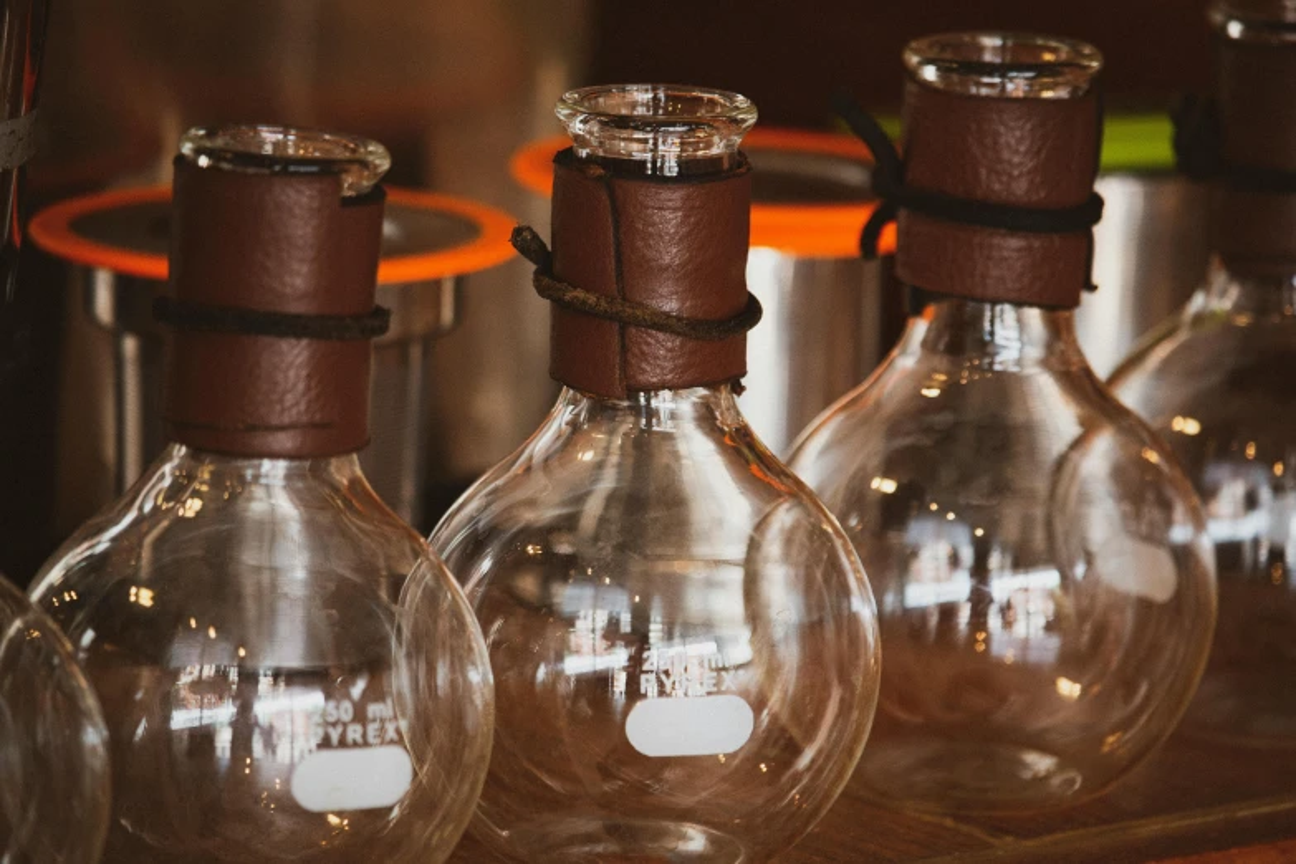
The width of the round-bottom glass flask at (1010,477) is 7.0 centimeters.
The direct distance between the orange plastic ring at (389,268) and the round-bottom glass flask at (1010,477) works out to 18.1 centimeters.
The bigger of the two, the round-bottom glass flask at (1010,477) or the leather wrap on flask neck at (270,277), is the round-bottom glass flask.
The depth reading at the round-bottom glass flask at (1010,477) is 56.1 centimeters.
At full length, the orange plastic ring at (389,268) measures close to 11.3 centimeters.
